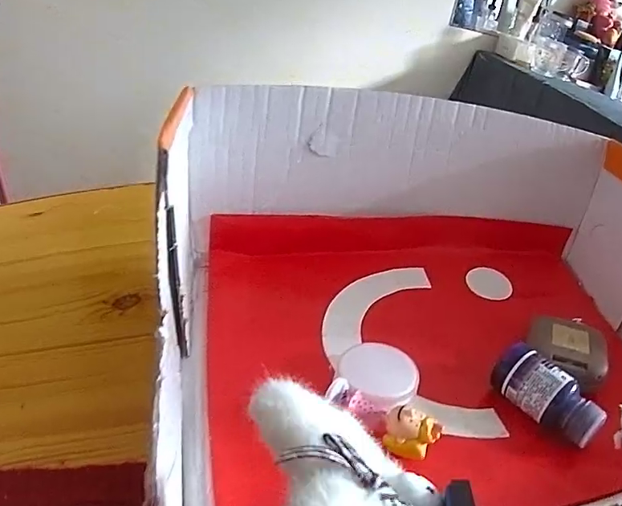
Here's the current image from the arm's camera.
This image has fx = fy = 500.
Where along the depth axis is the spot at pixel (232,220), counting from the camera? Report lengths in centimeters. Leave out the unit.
30.3
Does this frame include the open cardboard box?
yes
